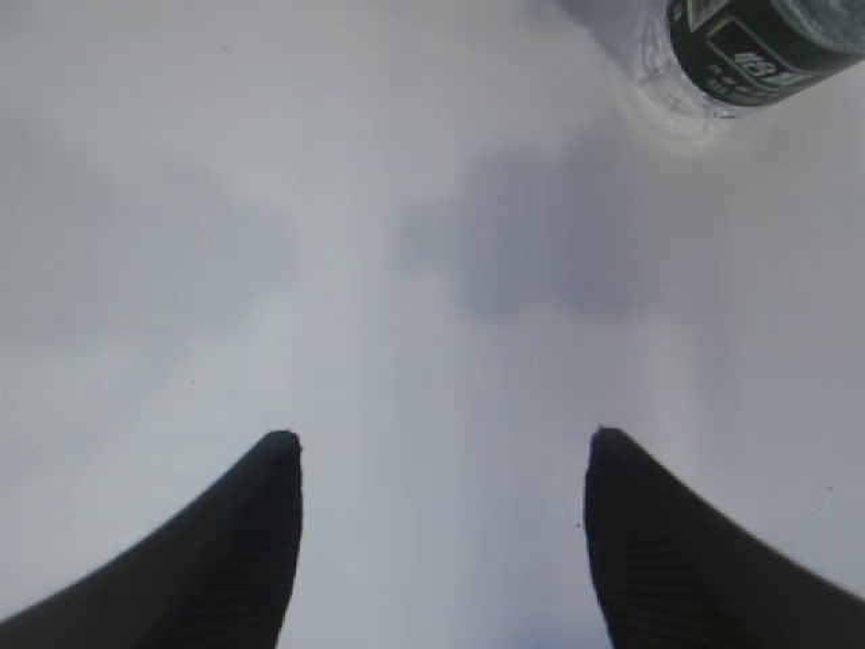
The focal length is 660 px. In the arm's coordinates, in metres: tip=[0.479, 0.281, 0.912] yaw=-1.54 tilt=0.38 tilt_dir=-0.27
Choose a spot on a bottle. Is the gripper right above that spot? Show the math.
Bottle: at (719, 60)
Where the gripper would land: (399, 381)
Error right in the picture ≈ 0.100 m
Error up in the picture ≈ 0.111 m
Picture right, in the arm's axes = (cos(yaw), sin(yaw)) = (cos(-1.54), sin(-1.54)) = (0.031, -1.000)
Picture up, in the arm's axes = (-sin(yaw), cos(yaw)) = (1.000, 0.031)
Move = error right · picture right + error up · picture up = 0.100 · (0.031, -1.000) + 0.111 · (1.000, 0.031) = (0.114, -0.097) m
New position = tip + move = (0.479, 0.281) + (0.114, -0.097) = (0.593, 0.184) m
Distance to move = √(0.114² + (-0.097)²) = 0.150 m
Lined up (within 0.02 m)? 0.150 ≥ 0.02, so no
